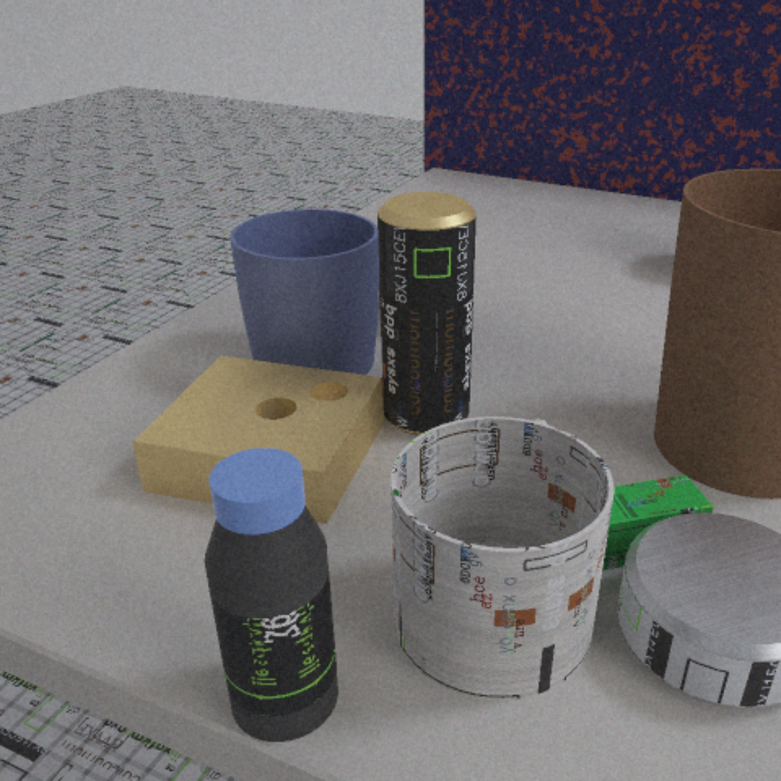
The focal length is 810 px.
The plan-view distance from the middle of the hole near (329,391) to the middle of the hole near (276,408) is 3.3 centimetres.
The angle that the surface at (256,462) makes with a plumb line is 90 degrees.
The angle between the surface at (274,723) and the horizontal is 89 degrees.
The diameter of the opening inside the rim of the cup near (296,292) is 8.8 centimetres.
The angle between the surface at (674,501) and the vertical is 89 degrees.
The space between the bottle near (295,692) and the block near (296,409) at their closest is 8.4 centimetres.
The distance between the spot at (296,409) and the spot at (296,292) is 7.9 centimetres.
